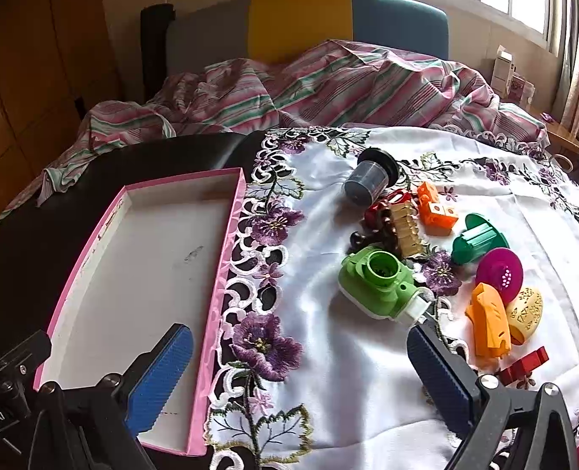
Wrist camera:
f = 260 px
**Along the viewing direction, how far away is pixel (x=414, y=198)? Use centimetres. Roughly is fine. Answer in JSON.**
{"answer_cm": 32}

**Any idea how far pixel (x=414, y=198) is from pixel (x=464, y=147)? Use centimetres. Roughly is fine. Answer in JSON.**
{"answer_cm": 23}

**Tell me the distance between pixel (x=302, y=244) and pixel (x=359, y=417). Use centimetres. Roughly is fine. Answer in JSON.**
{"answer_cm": 17}

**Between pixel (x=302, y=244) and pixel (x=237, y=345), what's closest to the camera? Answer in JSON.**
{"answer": "pixel (x=237, y=345)"}

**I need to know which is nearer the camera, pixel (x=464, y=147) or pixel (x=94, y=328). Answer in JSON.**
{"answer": "pixel (x=94, y=328)"}

